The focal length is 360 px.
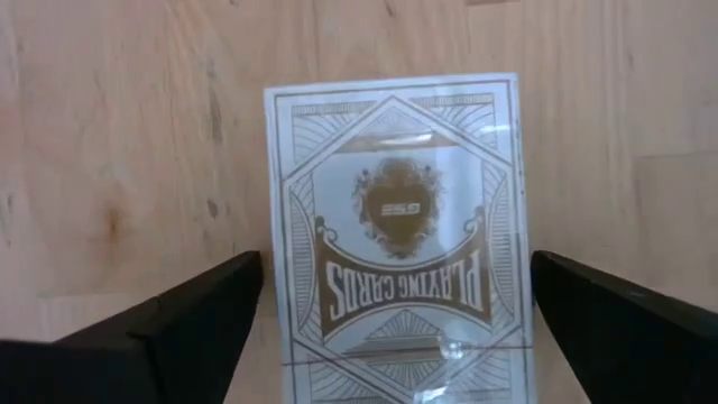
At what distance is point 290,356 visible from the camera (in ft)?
0.38

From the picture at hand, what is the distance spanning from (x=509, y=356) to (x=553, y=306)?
3.0 cm

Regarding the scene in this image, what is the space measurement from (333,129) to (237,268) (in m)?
0.05

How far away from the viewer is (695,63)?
11.6 cm

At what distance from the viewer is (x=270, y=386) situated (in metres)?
0.12

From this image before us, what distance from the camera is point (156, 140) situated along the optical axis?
0.12 metres

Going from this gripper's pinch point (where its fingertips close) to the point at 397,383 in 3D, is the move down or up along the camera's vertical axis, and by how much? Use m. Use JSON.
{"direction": "down", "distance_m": 0.038}

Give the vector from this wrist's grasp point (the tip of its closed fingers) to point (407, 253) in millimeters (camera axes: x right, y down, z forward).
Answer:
(4, -3, 6)

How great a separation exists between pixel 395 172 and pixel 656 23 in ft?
0.32

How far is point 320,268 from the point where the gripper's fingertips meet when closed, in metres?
0.02

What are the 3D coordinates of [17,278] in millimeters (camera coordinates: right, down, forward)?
(-111, 24, 116)

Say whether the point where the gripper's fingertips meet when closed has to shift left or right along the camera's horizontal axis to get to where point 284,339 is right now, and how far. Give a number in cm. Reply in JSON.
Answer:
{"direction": "left", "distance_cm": 3.5}

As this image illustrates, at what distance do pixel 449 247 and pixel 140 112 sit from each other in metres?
0.11

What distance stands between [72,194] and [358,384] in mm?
110

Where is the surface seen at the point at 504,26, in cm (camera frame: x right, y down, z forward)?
(4.6, -5.7, 11.6)

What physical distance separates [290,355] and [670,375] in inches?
3.72

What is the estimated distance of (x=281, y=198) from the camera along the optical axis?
4.57 inches

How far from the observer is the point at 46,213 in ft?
0.38

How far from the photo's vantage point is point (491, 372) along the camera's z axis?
0.378 feet

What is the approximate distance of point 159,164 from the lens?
11.6 cm

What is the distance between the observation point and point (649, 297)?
0.07 meters

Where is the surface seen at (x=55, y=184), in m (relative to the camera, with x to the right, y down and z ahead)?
(-0.099, -0.006, 0.116)
